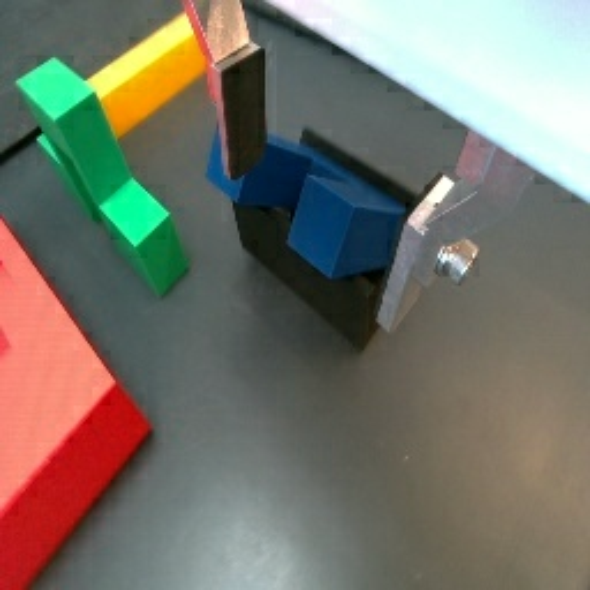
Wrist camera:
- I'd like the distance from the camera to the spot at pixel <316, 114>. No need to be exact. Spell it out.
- Thirty-seven centimetres
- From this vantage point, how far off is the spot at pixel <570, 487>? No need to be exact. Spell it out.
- Twenty centimetres
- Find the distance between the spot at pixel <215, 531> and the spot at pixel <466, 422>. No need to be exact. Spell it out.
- Fifteen centimetres
